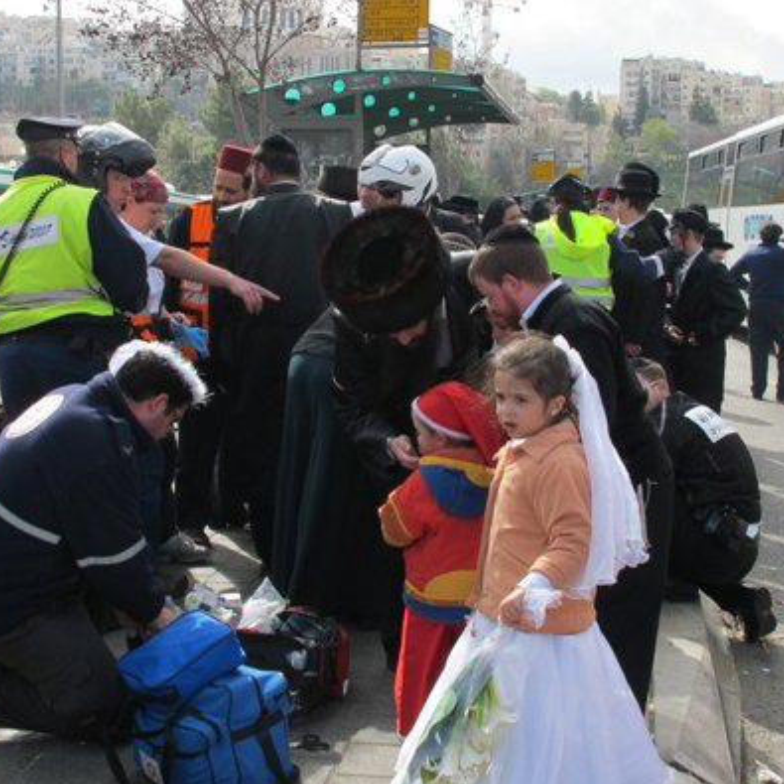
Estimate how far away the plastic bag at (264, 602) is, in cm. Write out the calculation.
Edges: (274, 586), (237, 630)
Physical span ≈ 21.6 cm
Span in pixels = √((274 - 237)² + (630 - 586)²) = 57 px
Focal length ≈ 1270 px
Depth = focal length × physical span / span in pixels = 1270 × 21.6 / 57 = 481.3 cm
